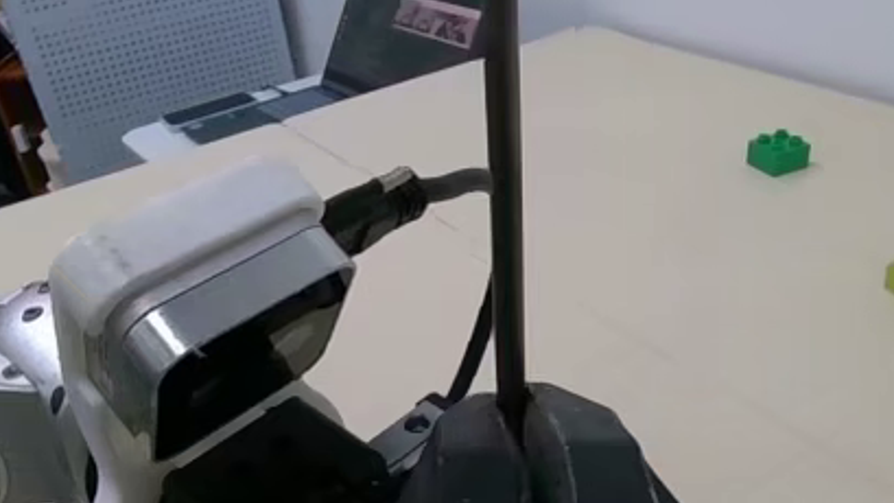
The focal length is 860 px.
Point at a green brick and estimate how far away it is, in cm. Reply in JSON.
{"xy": [777, 154], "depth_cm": 58.6}
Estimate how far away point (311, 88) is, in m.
1.225
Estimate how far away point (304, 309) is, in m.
0.152
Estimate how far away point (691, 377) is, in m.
0.429
